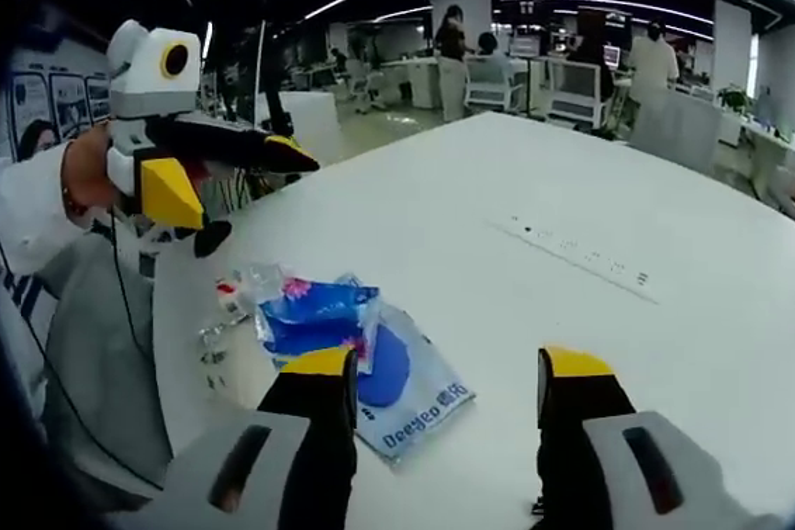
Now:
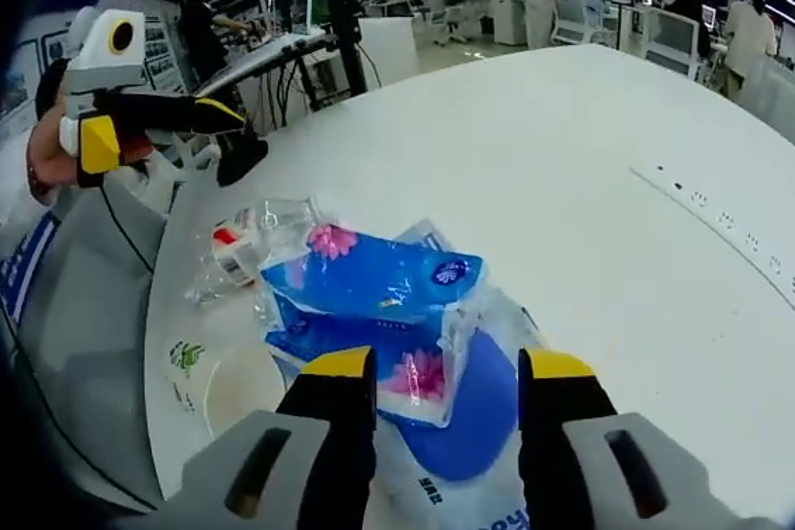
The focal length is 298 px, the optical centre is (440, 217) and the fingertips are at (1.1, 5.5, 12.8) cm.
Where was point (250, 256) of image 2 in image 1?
[244, 300]
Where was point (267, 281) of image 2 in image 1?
[264, 310]
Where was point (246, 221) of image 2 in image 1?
[240, 278]
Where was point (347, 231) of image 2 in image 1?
[305, 281]
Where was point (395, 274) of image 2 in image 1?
[335, 301]
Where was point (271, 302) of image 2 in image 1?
[265, 323]
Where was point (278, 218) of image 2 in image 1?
[260, 276]
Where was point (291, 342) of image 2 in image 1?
[278, 348]
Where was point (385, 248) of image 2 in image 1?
[328, 288]
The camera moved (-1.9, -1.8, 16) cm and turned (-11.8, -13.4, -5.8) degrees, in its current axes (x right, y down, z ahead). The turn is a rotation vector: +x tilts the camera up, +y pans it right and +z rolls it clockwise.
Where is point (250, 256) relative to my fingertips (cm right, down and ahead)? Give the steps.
Same point in image 1: (244, 300)
Lens distortion: too large to triangulate
Estimated depth ~ 20.1 cm
Right of the camera ~ -15.2 cm
Down from the camera ~ 3.1 cm
Offset = (right, down, depth) - fingertips = (-15.2, 3.1, 20.1) - (1.1, 5.5, 12.8) = (-16.3, -2.4, 7.3) cm
Would the fingertips close on that exact spot? no
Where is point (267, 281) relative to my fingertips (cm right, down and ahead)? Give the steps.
Same point in image 1: (264, 310)
Lens distortion: too large to triangulate
Estimated depth ~ 16.5 cm
Right of the camera ~ -11.1 cm
Down from the camera ~ 4.1 cm
Offset = (right, down, depth) - fingertips = (-11.1, 4.1, 16.5) - (1.1, 5.5, 12.8) = (-12.2, -1.4, 3.7) cm
Would the fingertips close on that exact spot? no
